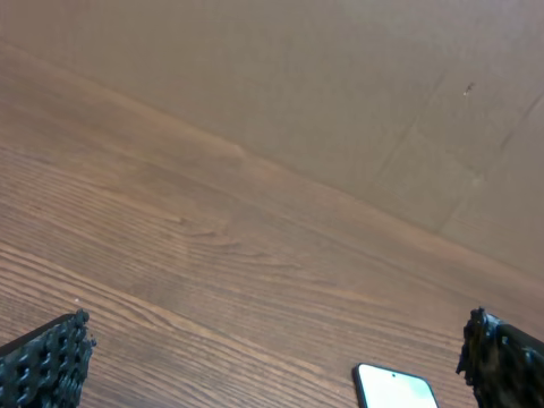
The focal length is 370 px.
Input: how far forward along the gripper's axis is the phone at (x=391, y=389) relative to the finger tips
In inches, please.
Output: 5.5 in
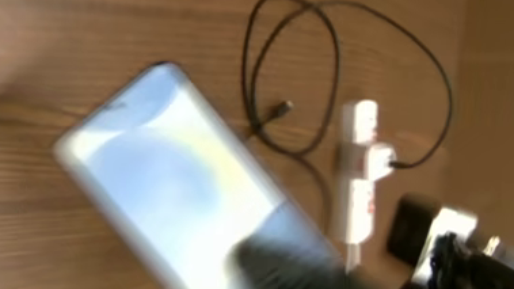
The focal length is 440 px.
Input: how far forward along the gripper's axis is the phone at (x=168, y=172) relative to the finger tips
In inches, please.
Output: 5.1 in
